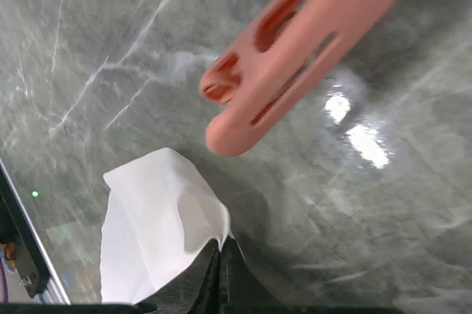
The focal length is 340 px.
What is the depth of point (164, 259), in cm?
19.2
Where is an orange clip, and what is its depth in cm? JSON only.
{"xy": [289, 47], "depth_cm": 7.0}
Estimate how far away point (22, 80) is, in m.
0.273
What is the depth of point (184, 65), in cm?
14.8
